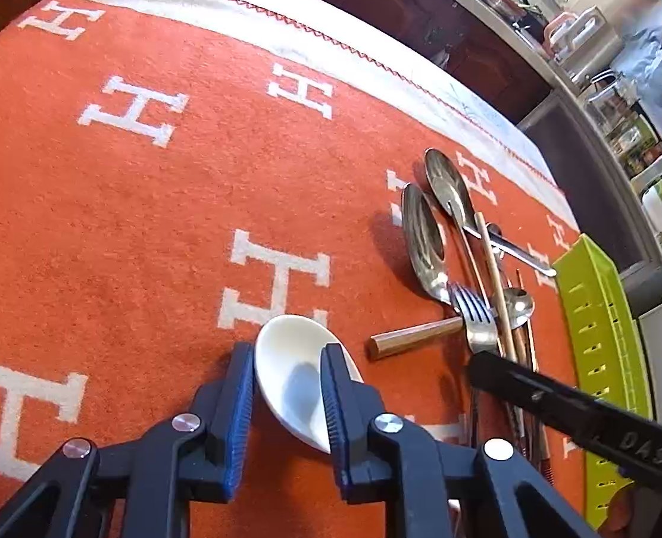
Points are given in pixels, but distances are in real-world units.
Input: How far from the spot at (x=280, y=232) is the spot at (x=53, y=441)? A rough figure will do.
Output: Straight line: 126 mm.
Input: Find the distance between the spot at (x=559, y=78) and the camera. A rough figure will do.
Output: It's 845 mm away.
Input: Guess how far the spot at (x=558, y=482) is from the lens. A rough figure will do.
Output: I'd say 199 mm.
Input: Judge whether the spot at (x=278, y=377) lies more than 72 mm away from the camera. Return a boolean.
Output: true
Input: Depth-wise, which is further back, the spot at (x=64, y=146) or the spot at (x=53, y=441)?
Output: Farther: the spot at (x=64, y=146)
Input: What is the Euclidean distance between the spot at (x=559, y=78) and the spot at (x=558, y=482)? A rough figure will do.
Output: About 1108 mm apart.
Input: What's the distance to the spot at (x=21, y=138) from the camera position? A rough figure will do.
Output: That's 110 mm.
